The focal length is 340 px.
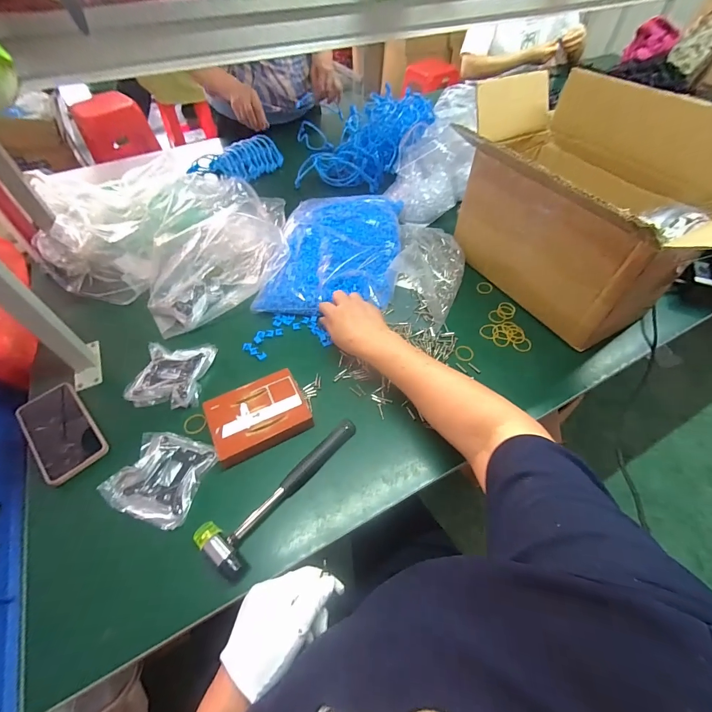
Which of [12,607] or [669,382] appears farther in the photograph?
[669,382]

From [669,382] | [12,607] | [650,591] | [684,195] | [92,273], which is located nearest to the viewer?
[650,591]

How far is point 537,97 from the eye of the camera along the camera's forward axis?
0.627 m

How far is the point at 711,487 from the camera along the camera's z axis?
1.200m

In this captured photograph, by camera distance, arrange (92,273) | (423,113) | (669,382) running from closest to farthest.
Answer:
(92,273), (423,113), (669,382)

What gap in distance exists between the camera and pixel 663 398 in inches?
59.04

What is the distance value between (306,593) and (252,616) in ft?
0.186

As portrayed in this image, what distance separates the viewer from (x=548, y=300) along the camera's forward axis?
623 millimetres

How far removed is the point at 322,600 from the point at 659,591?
0.288m

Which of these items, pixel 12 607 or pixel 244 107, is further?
pixel 244 107

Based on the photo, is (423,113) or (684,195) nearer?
(684,195)

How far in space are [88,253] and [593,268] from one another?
0.920 m

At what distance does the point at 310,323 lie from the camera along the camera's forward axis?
25.51 inches

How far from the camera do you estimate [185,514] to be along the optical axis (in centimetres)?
44.6

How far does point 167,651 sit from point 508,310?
946 millimetres

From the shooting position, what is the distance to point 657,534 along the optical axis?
1.124 meters

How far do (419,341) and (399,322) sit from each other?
59 millimetres

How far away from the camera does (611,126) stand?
0.593 meters

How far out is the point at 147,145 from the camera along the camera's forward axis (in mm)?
2128

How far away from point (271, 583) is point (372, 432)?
0.230 metres

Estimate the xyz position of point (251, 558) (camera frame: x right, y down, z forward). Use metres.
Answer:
(-0.128, 0.247, 0.420)

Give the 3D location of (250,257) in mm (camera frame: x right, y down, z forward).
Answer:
(-216, -201, 705)

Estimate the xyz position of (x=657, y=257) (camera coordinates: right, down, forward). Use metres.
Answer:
(0.396, -0.130, 0.453)
